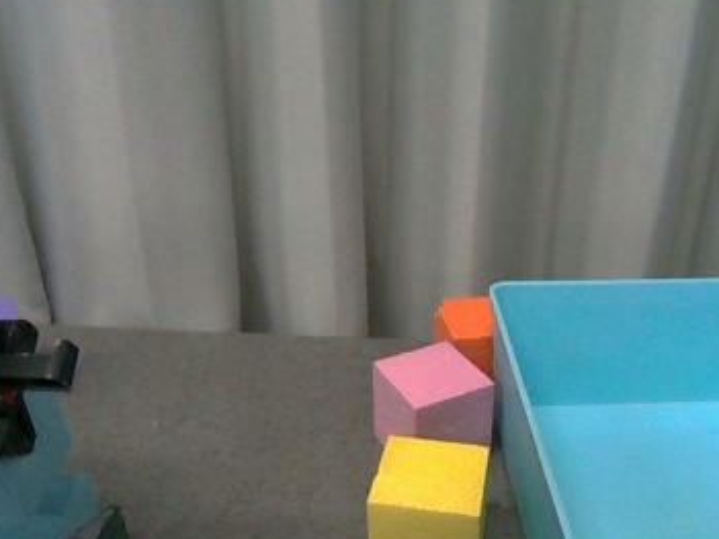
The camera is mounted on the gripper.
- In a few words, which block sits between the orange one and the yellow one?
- The pink block
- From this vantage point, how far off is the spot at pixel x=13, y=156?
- Roughly 0.677 m
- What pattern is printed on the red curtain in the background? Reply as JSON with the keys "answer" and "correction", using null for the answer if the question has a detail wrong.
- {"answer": null, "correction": "The curtain is grey, not red, and it looks plain."}
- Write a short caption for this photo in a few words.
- Colourful blocks beside an open bin
